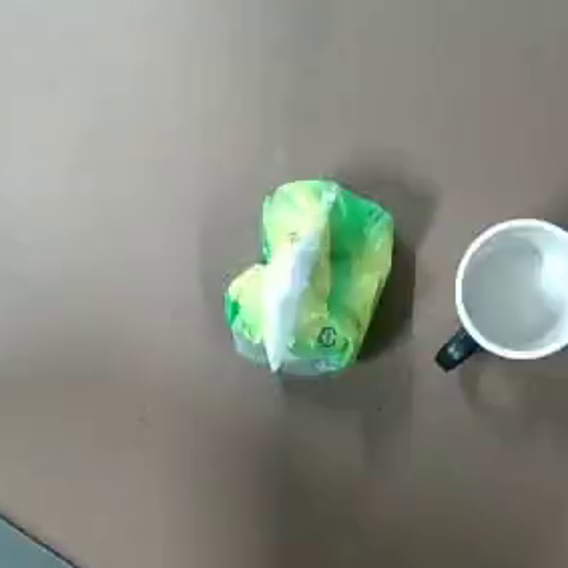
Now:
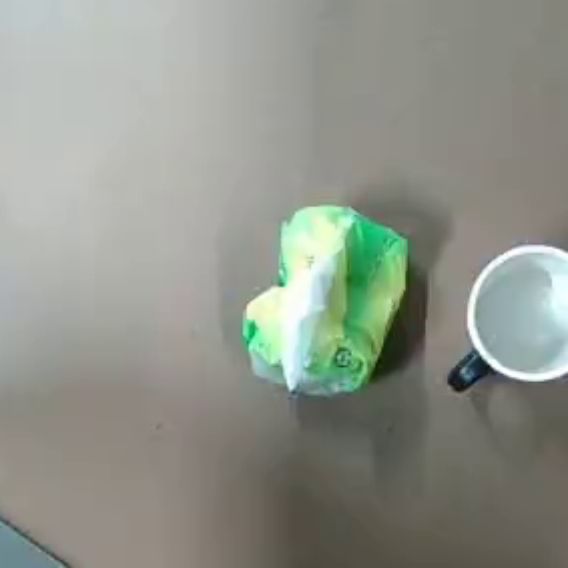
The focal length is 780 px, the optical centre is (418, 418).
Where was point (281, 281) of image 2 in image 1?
[265, 259]
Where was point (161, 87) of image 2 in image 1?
[138, 61]
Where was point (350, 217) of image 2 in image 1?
[333, 192]
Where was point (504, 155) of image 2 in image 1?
[491, 127]
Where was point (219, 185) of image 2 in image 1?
[200, 162]
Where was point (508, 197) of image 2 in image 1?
[496, 171]
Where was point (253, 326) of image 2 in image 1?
[236, 305]
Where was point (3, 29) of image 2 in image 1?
out of view
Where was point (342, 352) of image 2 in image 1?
[326, 331]
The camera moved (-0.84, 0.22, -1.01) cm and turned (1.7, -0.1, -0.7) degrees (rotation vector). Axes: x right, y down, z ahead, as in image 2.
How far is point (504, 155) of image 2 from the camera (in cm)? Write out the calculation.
Match in image 1: (491, 127)
Lens distortion: small
Corrected for the turn = (491, 127) rotated by (-1.7, 0.1, 0.7) degrees = (495, 154)
Disparity in x = 495 - 504 = -9 px, too small to triangulate
Depth by eye: about 62.3 cm
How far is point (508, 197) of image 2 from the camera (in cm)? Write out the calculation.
Match in image 1: (496, 171)
Lens distortion: small
Corrected for the turn = (496, 171) rotated by (-1.7, 0.1, 0.7) degrees = (500, 197)
Disparity in x = 500 - 508 = -8 px, too small to triangulate
Depth by eye: about 62.6 cm
